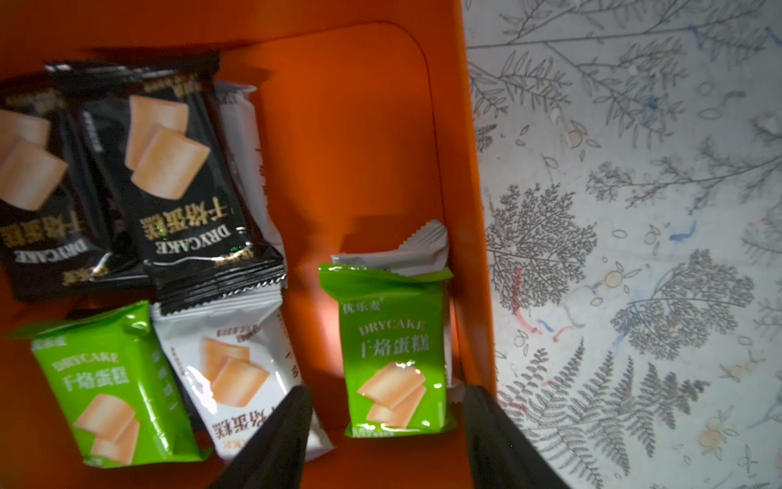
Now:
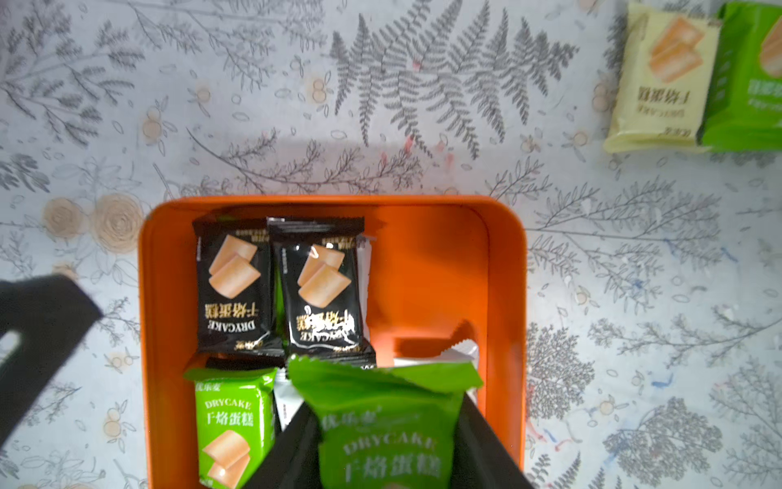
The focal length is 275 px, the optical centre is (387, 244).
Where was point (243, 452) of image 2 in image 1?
[129, 418]
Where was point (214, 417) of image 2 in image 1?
[75, 382]
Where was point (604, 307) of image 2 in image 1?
[606, 145]
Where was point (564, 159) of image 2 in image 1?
out of view
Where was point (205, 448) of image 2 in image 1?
[77, 421]
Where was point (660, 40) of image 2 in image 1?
out of view
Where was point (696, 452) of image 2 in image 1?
[722, 311]
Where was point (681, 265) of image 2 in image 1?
[711, 63]
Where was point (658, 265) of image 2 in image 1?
[680, 70]
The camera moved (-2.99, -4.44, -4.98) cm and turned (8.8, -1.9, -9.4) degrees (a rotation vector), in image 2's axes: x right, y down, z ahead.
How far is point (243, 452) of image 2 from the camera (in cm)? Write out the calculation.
Match in image 1: (129, 418)
Lens distortion: small, but non-square pixels can throw off triangulation
Depth by eye ≈ 15.5 cm
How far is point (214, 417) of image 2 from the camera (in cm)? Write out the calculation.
Match in image 1: (75, 382)
Lens distortion: small, but non-square pixels can throw off triangulation
Depth by eye ≈ 15.6 cm
